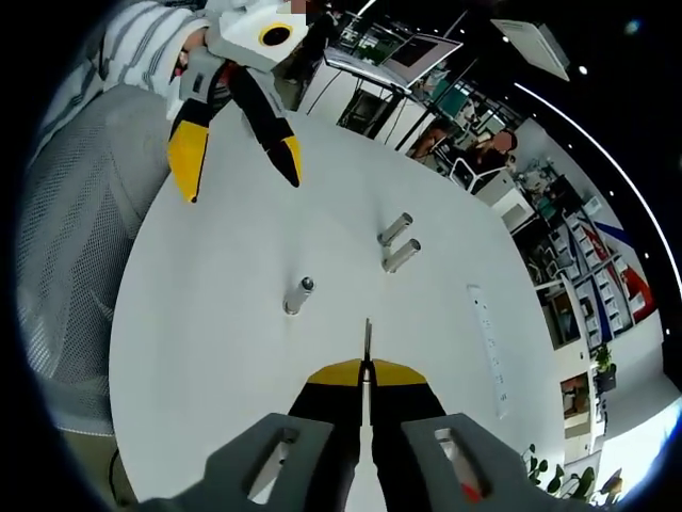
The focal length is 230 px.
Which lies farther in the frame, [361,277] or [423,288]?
[423,288]

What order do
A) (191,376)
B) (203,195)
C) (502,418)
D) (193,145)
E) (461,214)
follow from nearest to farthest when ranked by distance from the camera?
(193,145)
(191,376)
(203,195)
(502,418)
(461,214)

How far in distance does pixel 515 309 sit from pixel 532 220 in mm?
3749

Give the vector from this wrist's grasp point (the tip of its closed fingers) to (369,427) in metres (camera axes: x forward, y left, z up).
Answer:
(0.077, -0.011, -0.122)

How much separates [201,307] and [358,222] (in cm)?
26.5

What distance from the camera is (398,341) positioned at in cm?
28.4

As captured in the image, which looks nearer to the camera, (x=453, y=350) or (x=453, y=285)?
(x=453, y=350)

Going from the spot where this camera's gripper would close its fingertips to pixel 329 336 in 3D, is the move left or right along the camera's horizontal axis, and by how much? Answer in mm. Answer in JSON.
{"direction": "left", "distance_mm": 33}

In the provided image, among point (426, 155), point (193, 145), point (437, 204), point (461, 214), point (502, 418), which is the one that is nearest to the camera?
point (193, 145)

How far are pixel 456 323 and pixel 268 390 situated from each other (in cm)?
31.9

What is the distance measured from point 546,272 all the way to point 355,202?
15.139ft

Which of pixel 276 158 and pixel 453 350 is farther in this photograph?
pixel 453 350

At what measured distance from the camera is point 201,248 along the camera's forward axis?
21.5 centimetres

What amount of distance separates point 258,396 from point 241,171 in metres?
0.309

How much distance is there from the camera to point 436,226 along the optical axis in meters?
0.497

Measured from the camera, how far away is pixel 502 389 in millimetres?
337

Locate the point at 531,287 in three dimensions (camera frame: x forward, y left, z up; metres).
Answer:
(0.719, -0.718, -0.107)

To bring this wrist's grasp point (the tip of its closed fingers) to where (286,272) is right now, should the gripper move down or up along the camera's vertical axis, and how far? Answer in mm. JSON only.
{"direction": "up", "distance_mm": 49}

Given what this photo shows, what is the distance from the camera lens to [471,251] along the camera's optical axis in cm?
53.6

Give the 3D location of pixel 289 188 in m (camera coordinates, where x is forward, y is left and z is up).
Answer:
(0.331, 0.104, 0.114)

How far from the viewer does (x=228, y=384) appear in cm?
16.3

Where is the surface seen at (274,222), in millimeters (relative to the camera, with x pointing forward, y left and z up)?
(284, 108, 52)

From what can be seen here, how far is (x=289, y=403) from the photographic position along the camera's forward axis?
0.182m

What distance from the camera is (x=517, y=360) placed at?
416mm

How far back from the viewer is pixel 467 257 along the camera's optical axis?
50.5 cm

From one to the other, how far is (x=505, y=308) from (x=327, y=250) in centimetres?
49.4

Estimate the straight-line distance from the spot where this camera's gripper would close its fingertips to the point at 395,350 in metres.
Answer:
0.166
